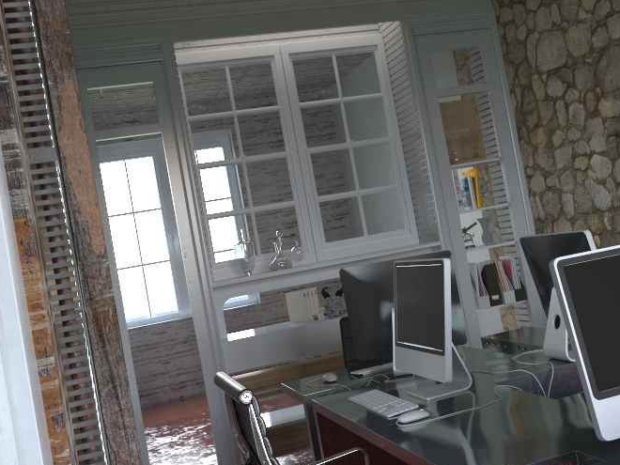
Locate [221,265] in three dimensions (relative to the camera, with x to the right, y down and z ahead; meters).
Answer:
(-0.56, 0.21, 5.29)

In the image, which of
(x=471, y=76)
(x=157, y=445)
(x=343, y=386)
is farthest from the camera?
(x=157, y=445)

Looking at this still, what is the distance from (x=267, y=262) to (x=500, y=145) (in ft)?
5.67

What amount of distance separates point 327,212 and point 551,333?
99.1 inches

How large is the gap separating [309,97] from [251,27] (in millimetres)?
670

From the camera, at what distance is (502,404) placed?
104 inches

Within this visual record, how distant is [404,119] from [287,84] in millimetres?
813

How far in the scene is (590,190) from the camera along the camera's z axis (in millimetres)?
4821

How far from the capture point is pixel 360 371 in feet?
12.0

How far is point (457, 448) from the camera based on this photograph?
2246mm

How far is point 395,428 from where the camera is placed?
2.59 meters

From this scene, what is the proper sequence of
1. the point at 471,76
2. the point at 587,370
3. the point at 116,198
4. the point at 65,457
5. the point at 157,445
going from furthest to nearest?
1. the point at 116,198
2. the point at 157,445
3. the point at 471,76
4. the point at 587,370
5. the point at 65,457

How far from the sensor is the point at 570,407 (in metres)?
2.45

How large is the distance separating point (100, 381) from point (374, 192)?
379 cm

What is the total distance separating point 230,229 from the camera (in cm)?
534

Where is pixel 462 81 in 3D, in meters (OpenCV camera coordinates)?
(1.14, -1.13, 6.12)

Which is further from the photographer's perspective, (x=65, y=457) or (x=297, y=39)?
(x=297, y=39)

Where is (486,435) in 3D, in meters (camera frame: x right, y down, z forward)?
(0.49, 0.57, 2.32)

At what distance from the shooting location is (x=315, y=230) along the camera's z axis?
215 inches

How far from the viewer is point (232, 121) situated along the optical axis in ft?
17.7

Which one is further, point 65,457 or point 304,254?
point 304,254

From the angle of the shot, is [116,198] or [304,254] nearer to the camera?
[304,254]

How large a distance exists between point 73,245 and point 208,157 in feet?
7.25
